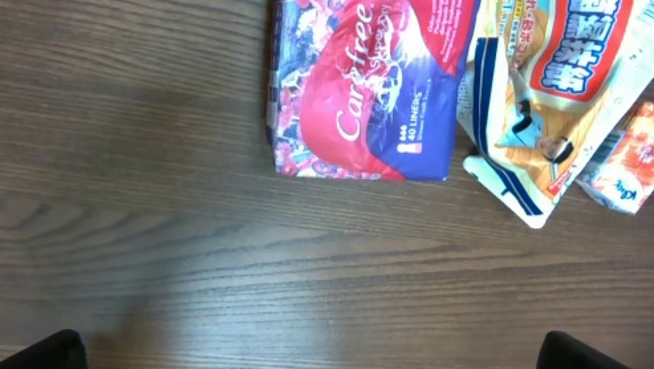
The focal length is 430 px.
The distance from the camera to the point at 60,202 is 301 mm.
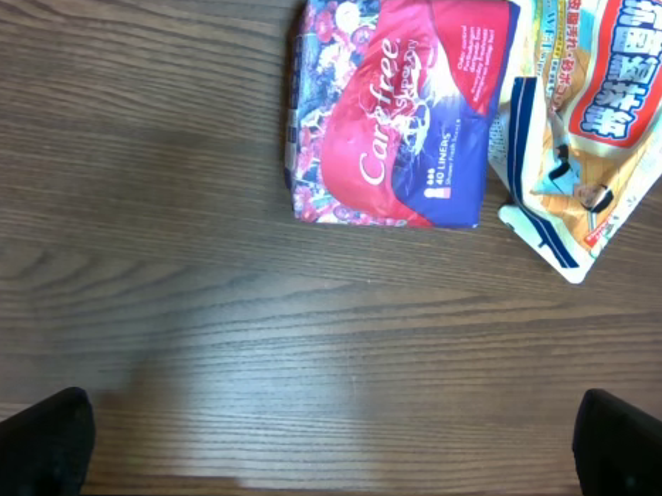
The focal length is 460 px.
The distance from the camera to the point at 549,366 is 391 mm.
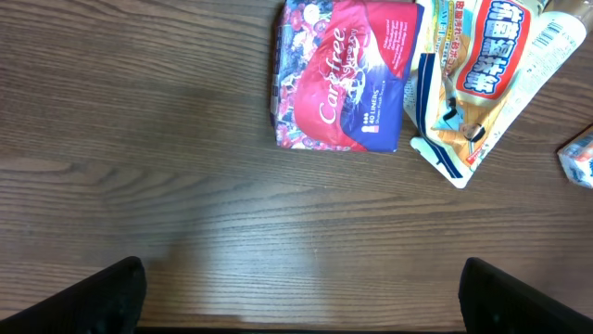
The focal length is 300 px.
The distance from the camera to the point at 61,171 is 303 mm.
